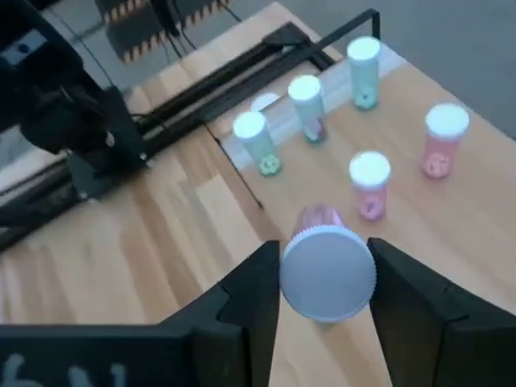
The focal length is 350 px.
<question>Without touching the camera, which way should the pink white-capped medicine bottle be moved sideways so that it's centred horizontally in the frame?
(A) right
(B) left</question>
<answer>B</answer>
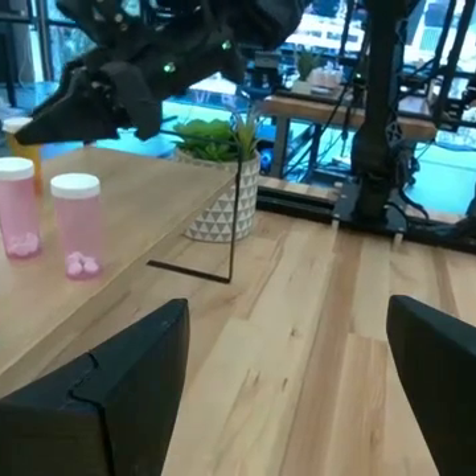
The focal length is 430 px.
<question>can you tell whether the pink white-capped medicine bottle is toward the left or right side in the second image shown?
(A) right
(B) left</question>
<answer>B</answer>
